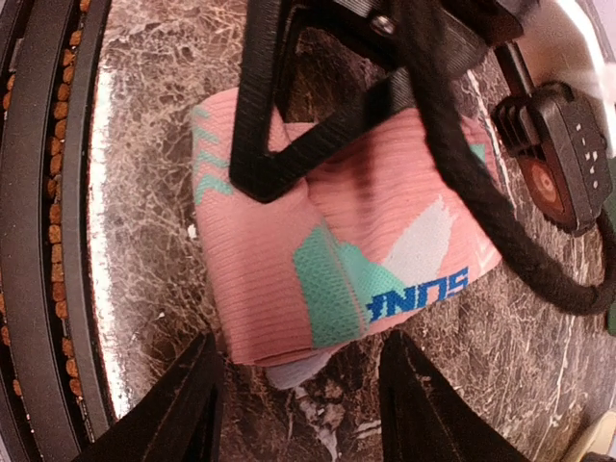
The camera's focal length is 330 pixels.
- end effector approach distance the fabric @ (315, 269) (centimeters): 2.3
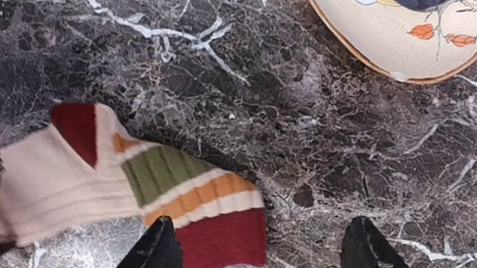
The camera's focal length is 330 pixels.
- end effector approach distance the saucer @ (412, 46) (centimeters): 19.1
